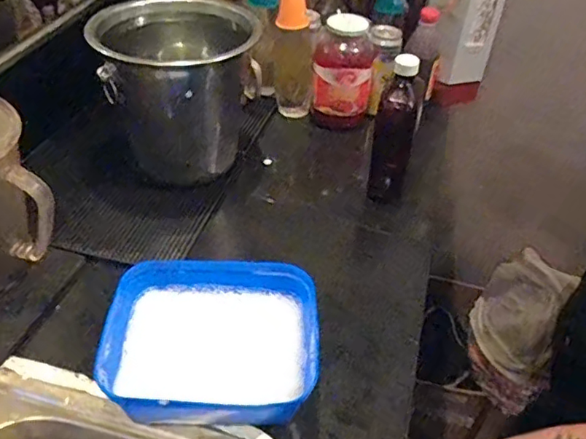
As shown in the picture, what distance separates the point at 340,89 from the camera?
89.3 centimetres

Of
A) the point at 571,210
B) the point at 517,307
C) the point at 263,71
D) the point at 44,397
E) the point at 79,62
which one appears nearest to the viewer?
the point at 44,397

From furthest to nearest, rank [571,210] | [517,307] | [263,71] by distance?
[571,210] > [517,307] > [263,71]

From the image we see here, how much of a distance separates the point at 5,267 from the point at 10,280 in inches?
0.74

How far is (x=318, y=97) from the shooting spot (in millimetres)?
927

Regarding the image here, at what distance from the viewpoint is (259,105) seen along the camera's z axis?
97.6cm

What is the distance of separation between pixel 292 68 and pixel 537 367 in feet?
2.608

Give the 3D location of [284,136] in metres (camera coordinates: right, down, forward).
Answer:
(-0.015, -0.153, 0.995)

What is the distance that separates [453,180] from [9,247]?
0.998 metres

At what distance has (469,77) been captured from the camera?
1026mm

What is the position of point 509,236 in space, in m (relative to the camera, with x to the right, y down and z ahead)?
(0.561, 0.045, 1.407)

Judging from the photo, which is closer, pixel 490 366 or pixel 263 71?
pixel 263 71

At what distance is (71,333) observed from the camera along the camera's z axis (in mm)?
685

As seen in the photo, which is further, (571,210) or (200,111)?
(571,210)

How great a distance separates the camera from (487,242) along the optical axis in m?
1.437

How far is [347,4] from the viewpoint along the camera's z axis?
1005mm

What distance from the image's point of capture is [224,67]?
723 millimetres

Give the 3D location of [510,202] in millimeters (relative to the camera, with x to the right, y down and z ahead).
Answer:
(531, -41, 1323)

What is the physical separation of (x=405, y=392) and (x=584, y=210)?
907 mm

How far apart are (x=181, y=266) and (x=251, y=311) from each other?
94 mm

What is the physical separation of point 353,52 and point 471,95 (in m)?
0.304

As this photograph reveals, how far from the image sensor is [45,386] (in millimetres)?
558
